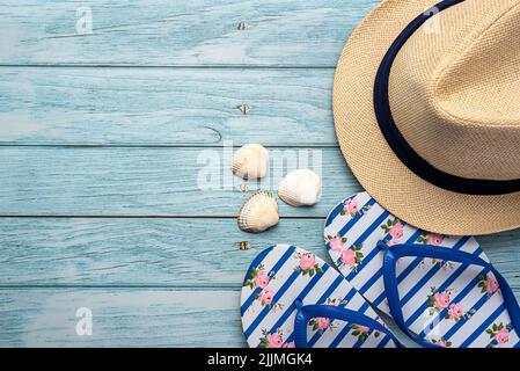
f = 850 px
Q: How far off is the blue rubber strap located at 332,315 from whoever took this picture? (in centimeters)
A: 77.7
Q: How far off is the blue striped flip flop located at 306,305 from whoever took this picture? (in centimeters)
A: 79.3
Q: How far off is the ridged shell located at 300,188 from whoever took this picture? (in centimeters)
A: 79.9
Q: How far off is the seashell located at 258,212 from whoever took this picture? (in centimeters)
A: 79.7
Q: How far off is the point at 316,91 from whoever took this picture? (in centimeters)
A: 81.7
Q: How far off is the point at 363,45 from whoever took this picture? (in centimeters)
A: 79.2
